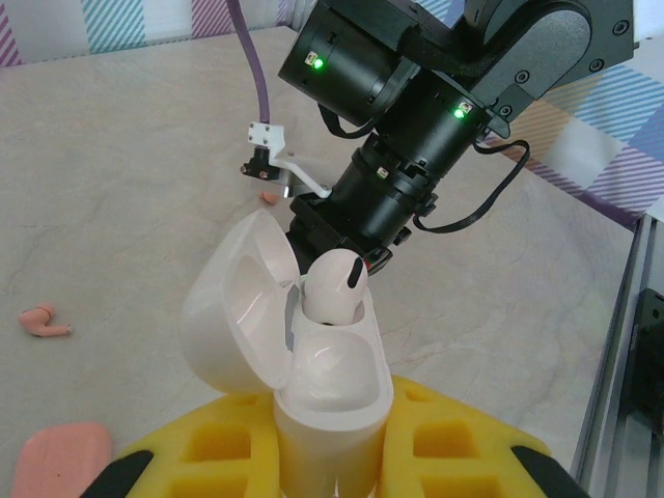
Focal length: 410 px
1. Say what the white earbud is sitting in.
the open white case
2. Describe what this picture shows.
Yellow gripper fingers hold an open white earbud case with one earbud in it, in front of a black robot arm over a pale marbled surface with pink earbuds and a pink case.
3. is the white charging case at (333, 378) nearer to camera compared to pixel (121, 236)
Yes.
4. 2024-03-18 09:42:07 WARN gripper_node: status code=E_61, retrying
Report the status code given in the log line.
The status code is E_61.
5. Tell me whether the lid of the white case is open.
Yes, the lid of the white case is open.
